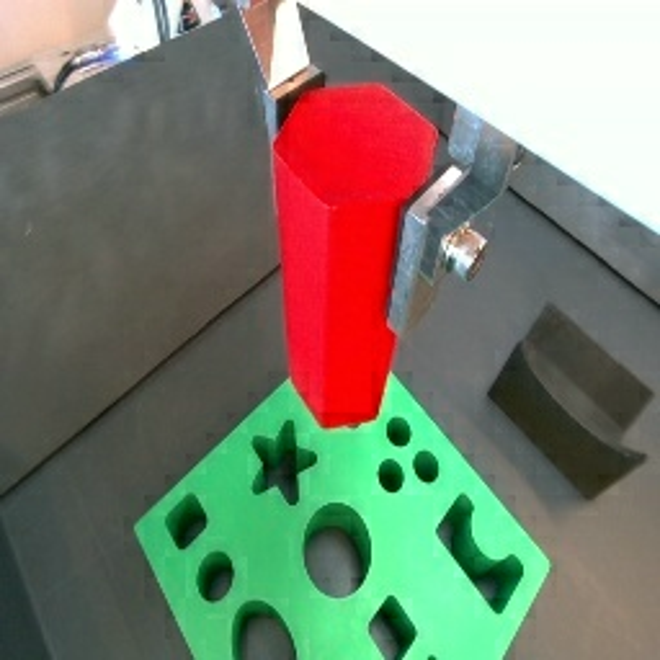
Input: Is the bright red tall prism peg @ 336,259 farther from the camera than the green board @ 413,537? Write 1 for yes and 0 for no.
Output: 0
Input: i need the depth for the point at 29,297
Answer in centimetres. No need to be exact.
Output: About 35 centimetres.
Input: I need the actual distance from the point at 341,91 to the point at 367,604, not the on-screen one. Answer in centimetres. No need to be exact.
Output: Just about 26 centimetres.
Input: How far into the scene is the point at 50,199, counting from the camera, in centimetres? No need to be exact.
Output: Estimated at 35 centimetres.
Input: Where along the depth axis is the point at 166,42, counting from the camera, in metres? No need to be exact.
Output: About 0.40 metres.
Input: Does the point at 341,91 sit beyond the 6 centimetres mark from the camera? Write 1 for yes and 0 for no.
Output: 1
